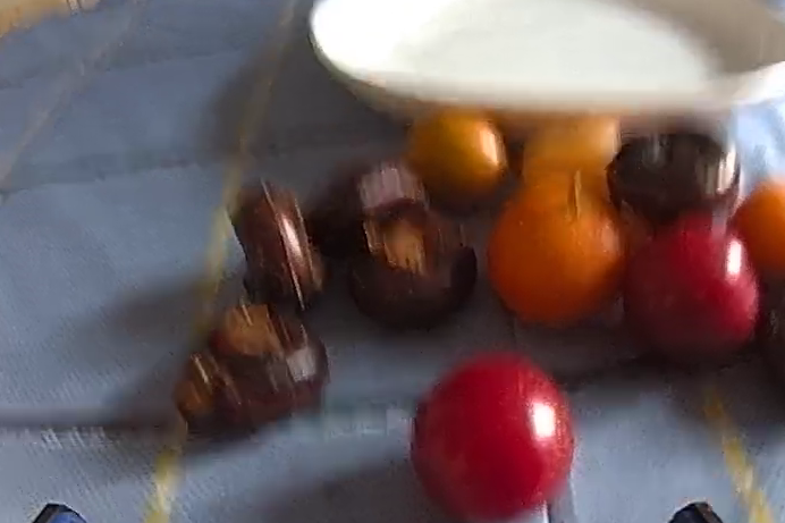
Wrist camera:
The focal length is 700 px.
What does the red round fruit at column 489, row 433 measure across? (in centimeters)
About 3.8cm
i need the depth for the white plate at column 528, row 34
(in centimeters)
About 37.4cm
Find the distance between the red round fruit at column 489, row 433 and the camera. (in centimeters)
About 15.0cm
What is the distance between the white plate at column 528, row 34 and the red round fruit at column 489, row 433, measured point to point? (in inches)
About 11.8in
